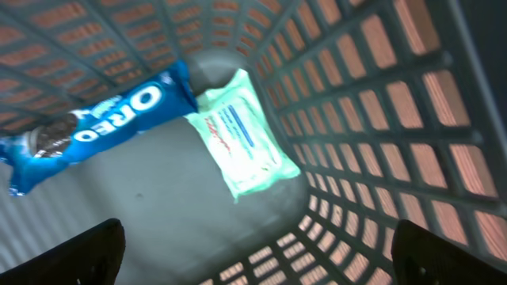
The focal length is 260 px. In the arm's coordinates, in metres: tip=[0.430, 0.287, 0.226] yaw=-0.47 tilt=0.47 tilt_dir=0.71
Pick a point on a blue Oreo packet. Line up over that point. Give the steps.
Blue Oreo packet: pixel (53, 146)
Where the gripper would land: (220, 169)
Error right in the image ≈ -0.158 m
Error up in the image ≈ 0.025 m
Image right, in the arm's axes = (cos(yaw), sin(yaw)) = (cos(-0.47), sin(-0.47)) = (0.892, -0.453)
Image up, in the arm's axes = (-sin(yaw), cos(yaw)) = (0.453, 0.892)
Move = error right × image right + error up × image up = -0.158 × (0.892, -0.453) + 0.025 × (0.453, 0.892) = (-0.130, 0.094) m
Goal = tip + move = (0.430, 0.287) + (-0.130, 0.094) = (0.300, 0.381) m
Length of the move = √((-0.130)² + 0.094²) = 0.160 m
Lined up to begin with (within 0.02 m)? 0.160 ≥ 0.02, so no
